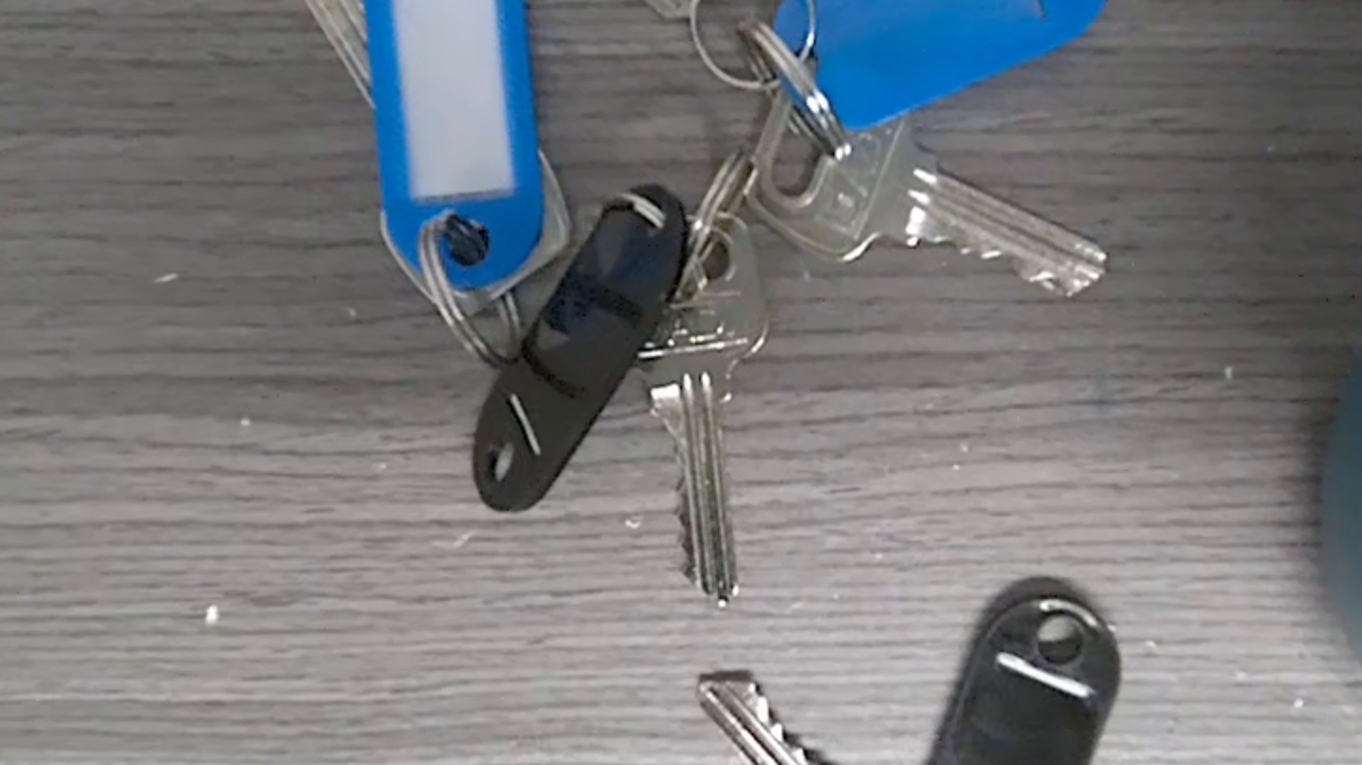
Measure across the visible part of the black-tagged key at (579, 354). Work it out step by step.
Actual size: about 4.9 cm
Opposite edges: (484, 502), (679, 200)
Size in pixels = sqrt((679 - 484)^2 + (502 - 200)^2) = 359 px
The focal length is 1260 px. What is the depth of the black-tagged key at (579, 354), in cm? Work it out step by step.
Depth = focal length * actual size / size in pixels = 1260 * 4.9 / 359 = 17.2 cm
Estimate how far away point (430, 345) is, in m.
0.18
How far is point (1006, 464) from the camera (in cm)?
18.8
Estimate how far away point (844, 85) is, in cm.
17.6
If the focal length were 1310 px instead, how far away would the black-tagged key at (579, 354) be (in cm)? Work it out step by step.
Depth = focal length * actual size / size in pixels = 1310 * 4.9 / 359 = 17.9 cm
